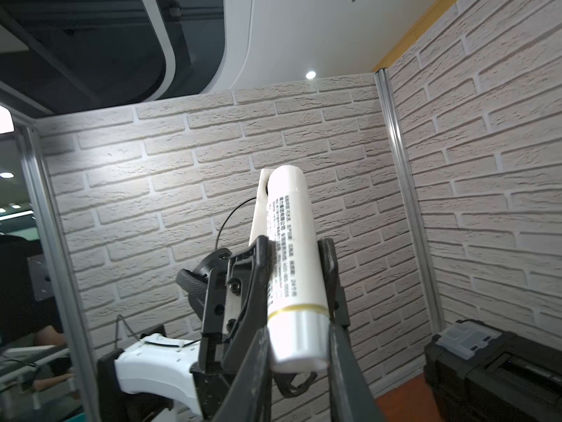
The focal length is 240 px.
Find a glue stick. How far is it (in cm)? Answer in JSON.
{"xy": [298, 317], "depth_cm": 8.3}
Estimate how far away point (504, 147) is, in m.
0.573
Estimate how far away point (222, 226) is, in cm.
69.4
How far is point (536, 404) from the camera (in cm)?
40.6
